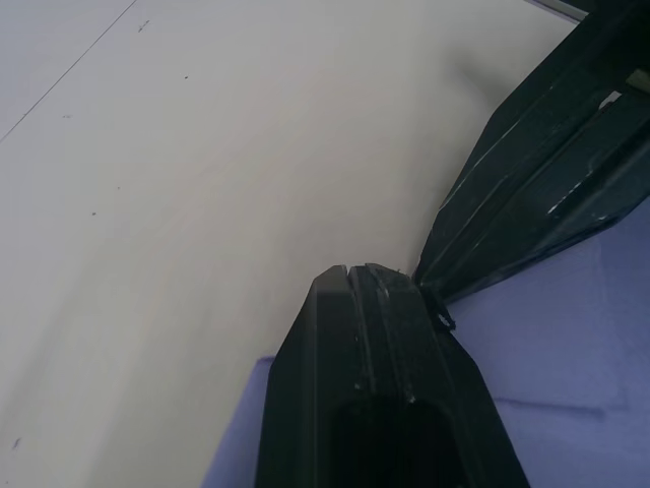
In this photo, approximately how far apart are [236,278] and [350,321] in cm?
4.5

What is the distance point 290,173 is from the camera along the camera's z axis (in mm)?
118

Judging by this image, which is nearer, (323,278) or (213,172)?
(323,278)

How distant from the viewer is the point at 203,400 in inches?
3.35

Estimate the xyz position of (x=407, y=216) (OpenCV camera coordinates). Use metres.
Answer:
(0.022, -0.007, 0.106)

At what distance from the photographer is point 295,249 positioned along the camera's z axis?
4.12 inches

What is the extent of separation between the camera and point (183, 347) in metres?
0.093

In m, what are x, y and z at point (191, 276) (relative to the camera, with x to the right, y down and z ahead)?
(-0.034, 0.008, 0.103)

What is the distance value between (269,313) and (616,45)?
90mm

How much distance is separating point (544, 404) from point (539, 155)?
48mm

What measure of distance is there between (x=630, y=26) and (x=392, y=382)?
8.0cm

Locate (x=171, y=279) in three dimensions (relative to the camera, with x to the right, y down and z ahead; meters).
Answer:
(-0.040, 0.009, 0.103)

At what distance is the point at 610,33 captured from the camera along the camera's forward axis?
0.076m

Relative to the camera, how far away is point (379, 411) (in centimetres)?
5.4

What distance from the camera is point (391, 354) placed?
60 millimetres

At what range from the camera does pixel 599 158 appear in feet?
0.230

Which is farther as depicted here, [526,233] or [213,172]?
[213,172]

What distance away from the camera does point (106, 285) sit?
0.339 ft

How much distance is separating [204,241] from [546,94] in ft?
0.285

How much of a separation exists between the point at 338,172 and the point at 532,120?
5.4 centimetres
